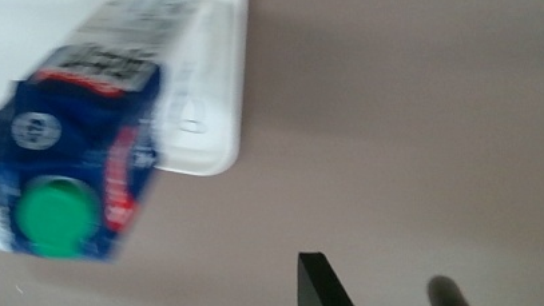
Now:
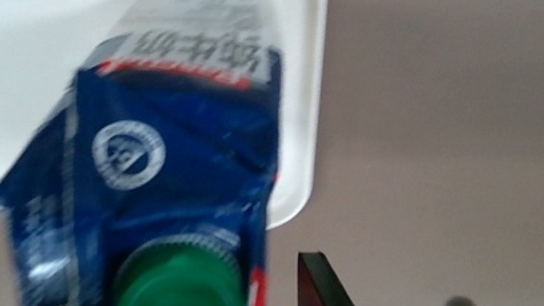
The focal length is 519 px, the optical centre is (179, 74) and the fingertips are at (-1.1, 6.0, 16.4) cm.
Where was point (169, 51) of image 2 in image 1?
[87, 65]
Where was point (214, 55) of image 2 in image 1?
[112, 69]
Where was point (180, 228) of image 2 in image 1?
[56, 172]
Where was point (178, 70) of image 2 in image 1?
[79, 81]
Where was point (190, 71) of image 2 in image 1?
[85, 83]
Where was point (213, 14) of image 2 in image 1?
[142, 26]
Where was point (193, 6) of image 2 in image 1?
[132, 17]
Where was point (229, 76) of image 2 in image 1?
[105, 88]
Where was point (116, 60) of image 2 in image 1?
[46, 72]
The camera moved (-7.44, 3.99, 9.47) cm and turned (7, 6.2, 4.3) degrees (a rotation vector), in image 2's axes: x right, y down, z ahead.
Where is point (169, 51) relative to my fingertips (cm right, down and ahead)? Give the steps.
In image 1: (87, 65)
Lens distortion: small
With the camera's turn undone = (87, 65) rotated by (-7, -6.2, -4.3) degrees = (29, 139)
Parallax in x = 29 - 169 = -140 px
Pixels from centre = 29 - 179 = -150 px
Depth = (focal length * move right - pixels from centre * move ahead) / parallax = (519 * (-7.44) - (-150) * 9.47) / (-140) = (-3861.36 - (-1420.5)) / (-140) = -2440.86 / (-140) = 17.4 cm
Right of the camera = (x - centre x) * depth / focal length = (169 - 179) * 17.4 / 519 = -0.3 cm
Down from the camera = (y - centre y) * depth / focal length = (51 - 74) * 17.4 / 519 = -0.8 cm
Offset = (right, down, depth) - fingertips = (-0.3, -0.8, 17.4) - (-1.1, 6.0, 16.4) = (0.8, -6.8, 1.0) cm
Between the fingers? no
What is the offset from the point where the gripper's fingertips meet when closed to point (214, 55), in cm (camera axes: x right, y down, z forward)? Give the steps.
In image 1: (112, 69)
Lens distortion: small
With the camera's turn undone = (112, 69) rotated by (-7, -6.2, -4.3) degrees = (55, 141)
Parallax in x = 55 - 214 = -159 px
Pixels from centre = 55 - 179 = -124 px
Depth = (focal length * move right - pixels from centre * move ahead) / parallax = (519 * (-7.44) - (-124) * 9.47) / (-159) = (-3861.36 - (-1174.28)) / (-159) = -2687.08 / (-159) = 16.9 cm
Right of the camera = (x - centre x) * depth / focal length = (214 - 179) * 16.9 / 519 = 1.1 cm
Down from the camera = (y - centre y) * depth / focal length = (55 - 74) * 16.9 / 519 = -0.6 cm
Offset = (right, down, depth) - fingertips = (1.1, -0.6, 16.9) - (-1.1, 6.0, 16.4) = (2.2, -6.6, 0.5) cm
Between the fingers? no
